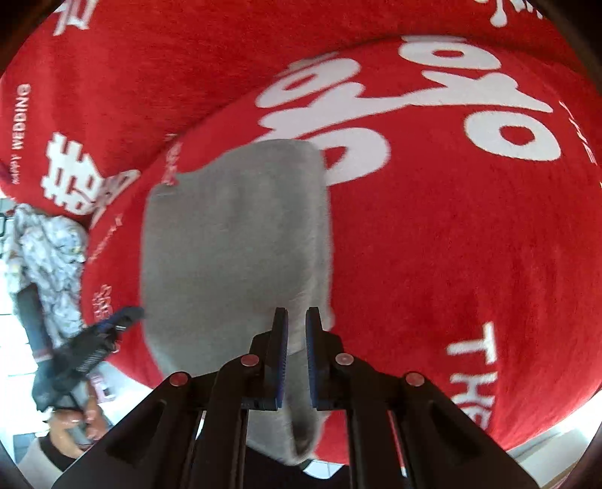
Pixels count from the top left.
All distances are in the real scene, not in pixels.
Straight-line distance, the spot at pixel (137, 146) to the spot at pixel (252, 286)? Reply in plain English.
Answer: Estimated: 0.377 m.
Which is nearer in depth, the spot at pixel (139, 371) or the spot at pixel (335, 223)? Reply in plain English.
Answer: The spot at pixel (335, 223), I think.
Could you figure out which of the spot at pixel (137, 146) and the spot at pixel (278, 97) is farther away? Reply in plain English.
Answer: The farther one is the spot at pixel (137, 146).
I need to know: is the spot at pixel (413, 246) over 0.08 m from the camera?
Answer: Yes
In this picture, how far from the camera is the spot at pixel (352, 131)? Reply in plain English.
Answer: It's 0.196 m away.
